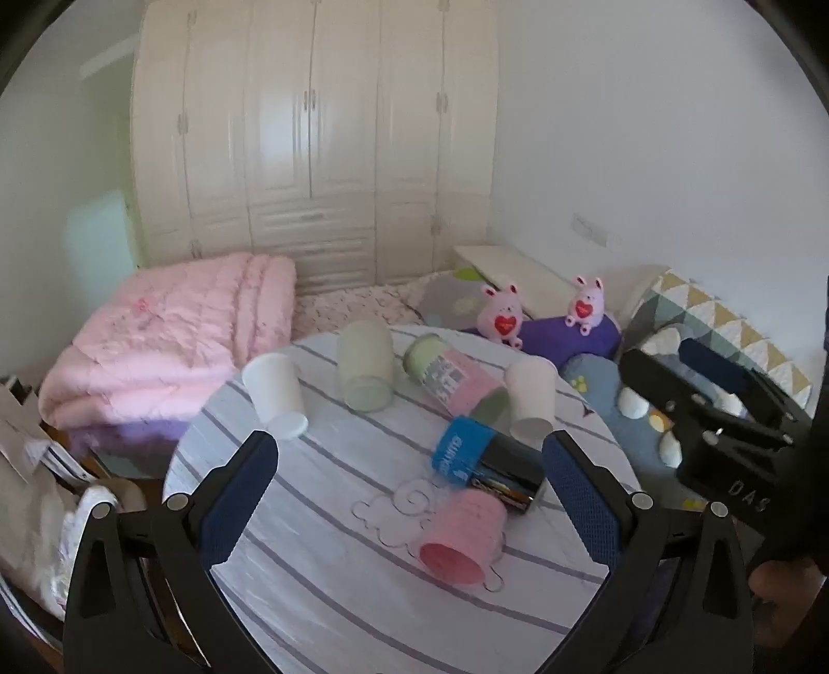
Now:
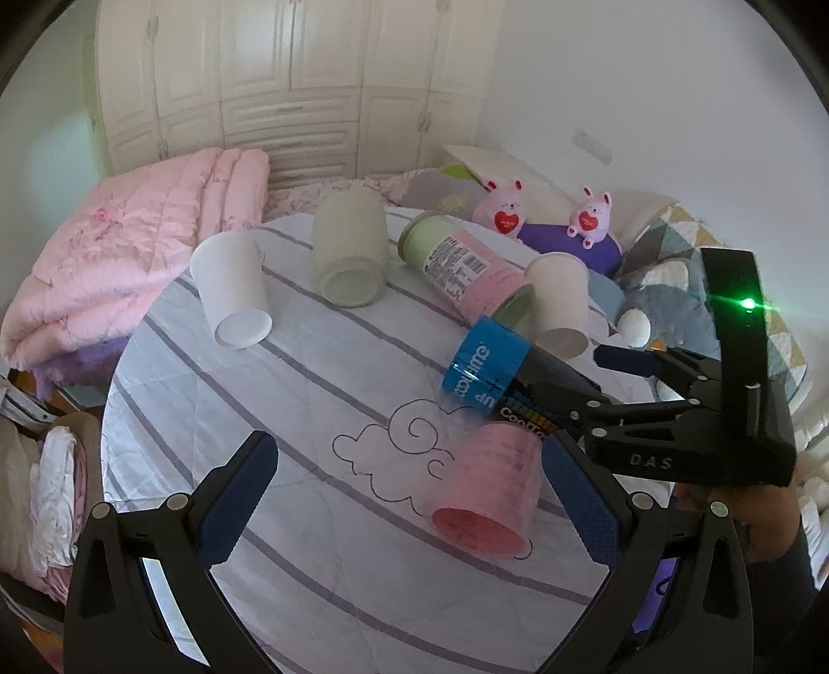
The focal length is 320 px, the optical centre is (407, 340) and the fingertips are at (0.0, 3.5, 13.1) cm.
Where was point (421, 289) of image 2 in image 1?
[420, 395]
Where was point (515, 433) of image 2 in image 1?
[479, 495]
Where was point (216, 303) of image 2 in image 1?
[266, 407]
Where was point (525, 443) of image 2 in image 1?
[486, 502]
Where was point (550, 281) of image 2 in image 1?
[522, 381]
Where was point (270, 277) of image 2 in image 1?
[306, 387]
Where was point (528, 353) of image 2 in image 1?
[492, 440]
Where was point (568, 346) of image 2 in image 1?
[535, 431]
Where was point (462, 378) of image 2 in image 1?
[444, 460]
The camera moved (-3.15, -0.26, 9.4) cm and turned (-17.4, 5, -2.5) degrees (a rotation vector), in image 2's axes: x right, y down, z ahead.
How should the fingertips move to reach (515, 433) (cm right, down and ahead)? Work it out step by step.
Match in image 1: (479, 495)
Lens distortion: noticeable, but triangulation still works here
With the camera's turn undone = (479, 495) rotated by (17.4, -5, 2.5) degrees = (441, 388)
Disparity in x = 441 − 515 = -74 px
Pixels from centre = 441 − 407 = 34 px
Depth = (focal length × move right − pixels from centre × move ahead) / disparity = (320 × (-3.15) − 34 × 9.4) / (-74) = (-1008 − 319.6) / (-74) = -1327.6 / (-74) = 17.9 cm
Right of the camera ≈ 6.5 cm
Down from the camera ≈ 5.6 cm
Offset = (right, down, depth) − fingertips = (6.5, 5.6, 17.9) − (0.0, 3.5, 13.1) = (6.5, 2.1, 4.8) cm
Between the fingers? no
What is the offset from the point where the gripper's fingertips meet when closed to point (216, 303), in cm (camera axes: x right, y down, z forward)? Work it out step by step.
Match in image 1: (266, 407)
Lens distortion: too large to triangulate
Estimated depth ≈ 21.9 cm
Right of the camera ≈ -15.1 cm
Down from the camera ≈ -3.0 cm
Offset = (right, down, depth) − fingertips = (-15.1, -3.0, 21.9) − (0.0, 3.5, 13.1) = (-15.1, -6.5, 8.8) cm
Between the fingers? no
